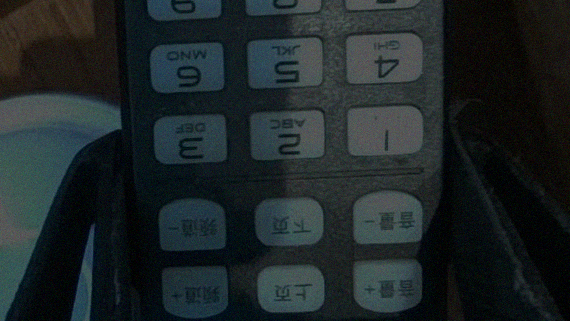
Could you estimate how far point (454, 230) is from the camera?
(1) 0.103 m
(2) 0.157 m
(1) 0.103 m
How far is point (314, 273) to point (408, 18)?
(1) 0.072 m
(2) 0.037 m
(2) 0.037 m
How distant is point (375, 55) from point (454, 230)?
0.027 m
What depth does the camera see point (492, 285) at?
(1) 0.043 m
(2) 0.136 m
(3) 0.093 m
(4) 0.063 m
(3) 0.093 m
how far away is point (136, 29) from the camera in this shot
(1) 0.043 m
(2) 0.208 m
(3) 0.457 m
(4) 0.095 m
(4) 0.095 m
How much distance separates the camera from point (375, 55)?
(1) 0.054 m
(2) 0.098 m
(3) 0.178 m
(2) 0.098 m
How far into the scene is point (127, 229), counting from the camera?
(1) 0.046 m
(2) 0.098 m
(2) 0.098 m
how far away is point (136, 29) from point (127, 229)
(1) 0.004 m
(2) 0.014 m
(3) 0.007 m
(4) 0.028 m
(4) 0.028 m
